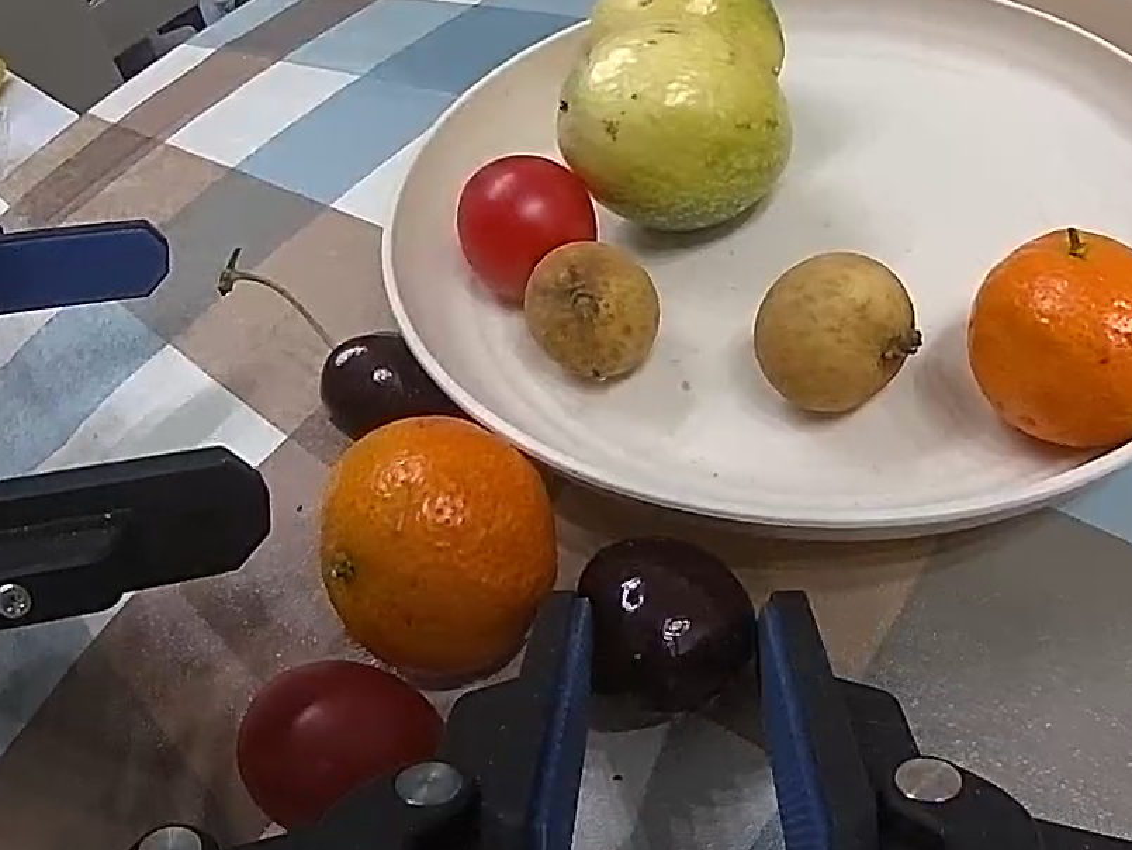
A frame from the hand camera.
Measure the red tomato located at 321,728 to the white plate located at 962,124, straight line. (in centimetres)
approximately 25.3 cm
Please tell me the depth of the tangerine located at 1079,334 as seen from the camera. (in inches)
approximately 6.2 in
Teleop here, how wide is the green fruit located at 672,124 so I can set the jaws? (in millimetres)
approximately 61 mm
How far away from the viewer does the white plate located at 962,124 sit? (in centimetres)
approximately 26.4 cm
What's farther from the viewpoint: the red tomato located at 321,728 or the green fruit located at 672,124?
the green fruit
